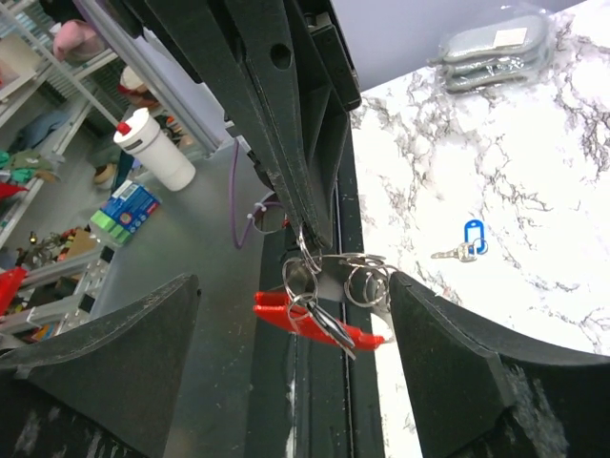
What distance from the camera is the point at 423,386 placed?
0.106 m

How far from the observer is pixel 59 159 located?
2130mm

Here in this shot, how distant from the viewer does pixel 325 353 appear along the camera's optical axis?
449mm

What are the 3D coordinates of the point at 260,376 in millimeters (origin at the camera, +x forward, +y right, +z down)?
(467, -59, 182)

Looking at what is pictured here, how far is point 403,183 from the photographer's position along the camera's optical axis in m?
0.555

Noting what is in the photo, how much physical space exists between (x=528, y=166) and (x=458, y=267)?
16.9cm

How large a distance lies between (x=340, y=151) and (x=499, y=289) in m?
0.301

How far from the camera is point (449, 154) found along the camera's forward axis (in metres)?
0.549

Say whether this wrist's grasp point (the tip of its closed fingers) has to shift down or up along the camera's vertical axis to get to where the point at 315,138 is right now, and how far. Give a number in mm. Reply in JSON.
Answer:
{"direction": "up", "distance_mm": 62}

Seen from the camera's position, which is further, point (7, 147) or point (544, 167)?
point (7, 147)

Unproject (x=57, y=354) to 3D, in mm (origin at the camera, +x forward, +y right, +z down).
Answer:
(74, -50, 25)

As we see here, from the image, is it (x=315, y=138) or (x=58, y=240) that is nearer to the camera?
(x=315, y=138)

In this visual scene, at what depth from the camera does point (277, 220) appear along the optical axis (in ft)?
2.064

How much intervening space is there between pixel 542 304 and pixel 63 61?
266.8 cm

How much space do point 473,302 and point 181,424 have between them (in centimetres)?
38.9

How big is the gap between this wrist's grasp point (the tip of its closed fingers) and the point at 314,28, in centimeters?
11.2

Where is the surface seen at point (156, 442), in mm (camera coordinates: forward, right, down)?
(107, -44, 61)

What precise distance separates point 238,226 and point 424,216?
1.058 ft

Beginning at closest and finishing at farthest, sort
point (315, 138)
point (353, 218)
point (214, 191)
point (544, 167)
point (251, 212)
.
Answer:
point (315, 138)
point (544, 167)
point (353, 218)
point (251, 212)
point (214, 191)

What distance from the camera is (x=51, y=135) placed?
7.587 ft

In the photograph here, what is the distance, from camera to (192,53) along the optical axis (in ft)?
0.483

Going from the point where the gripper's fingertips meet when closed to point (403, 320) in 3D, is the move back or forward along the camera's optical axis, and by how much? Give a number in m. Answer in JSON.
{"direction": "back", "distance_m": 0.023}

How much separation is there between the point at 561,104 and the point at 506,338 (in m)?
0.566

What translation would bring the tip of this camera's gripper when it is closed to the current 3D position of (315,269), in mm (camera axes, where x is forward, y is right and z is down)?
(17, 10, -3)

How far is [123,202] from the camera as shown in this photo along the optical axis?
0.776 meters

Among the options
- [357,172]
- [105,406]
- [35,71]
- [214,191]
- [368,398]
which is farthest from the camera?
[35,71]

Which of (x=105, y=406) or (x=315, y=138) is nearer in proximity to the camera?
(x=105, y=406)
